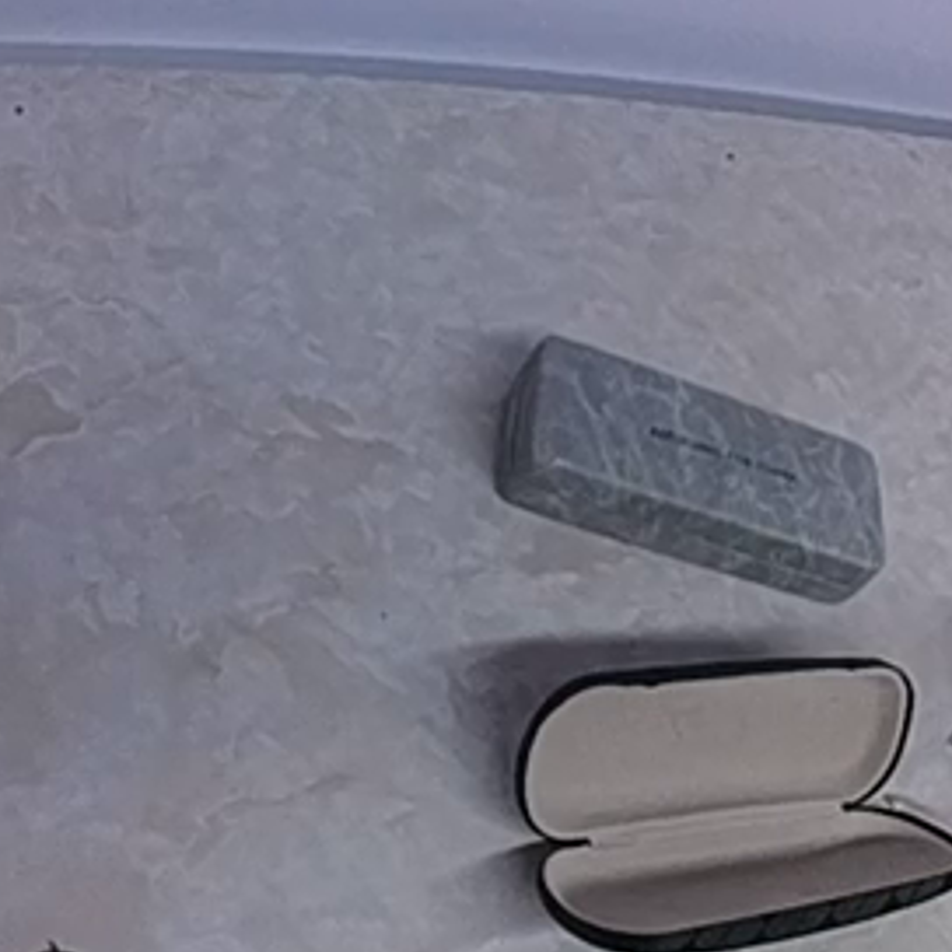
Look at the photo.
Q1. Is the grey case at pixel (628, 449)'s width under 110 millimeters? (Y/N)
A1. Y

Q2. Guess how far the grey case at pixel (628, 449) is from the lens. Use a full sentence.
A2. The grey case at pixel (628, 449) appears at a camera distance of 47.2 centimeters.

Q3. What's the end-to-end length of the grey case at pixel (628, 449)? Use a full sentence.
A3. At full length, the grey case at pixel (628, 449) measures close to 16.7 centimeters.

